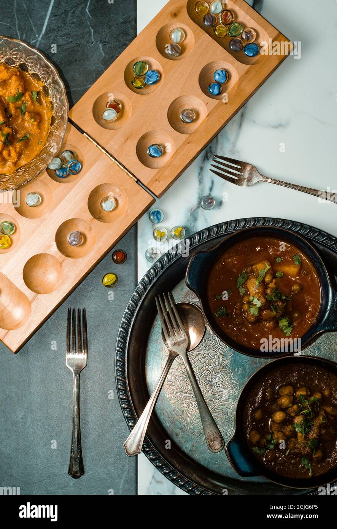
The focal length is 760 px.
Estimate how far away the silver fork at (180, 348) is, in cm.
83.1
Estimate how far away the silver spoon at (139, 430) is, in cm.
83.2
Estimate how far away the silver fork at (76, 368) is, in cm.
86.9
